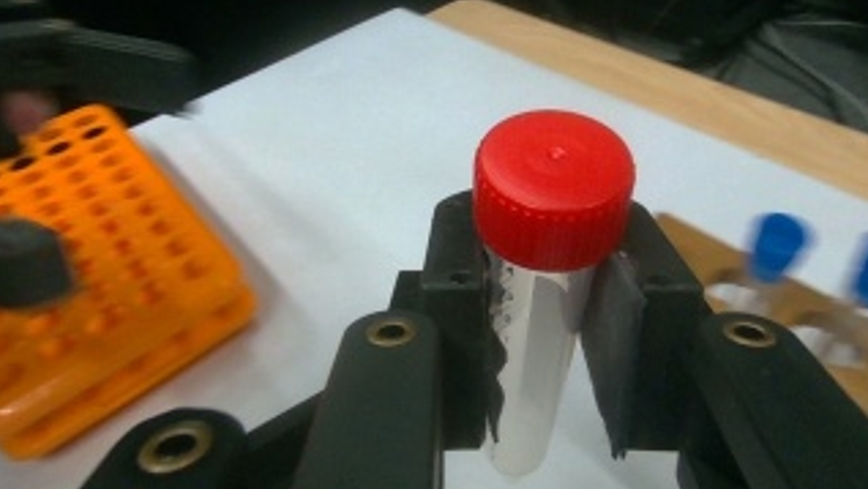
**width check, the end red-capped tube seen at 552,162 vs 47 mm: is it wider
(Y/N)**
N.

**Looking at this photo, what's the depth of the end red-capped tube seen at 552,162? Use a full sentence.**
From the viewpoint of this photo, the end red-capped tube seen at 552,162 is 3.0 in away.

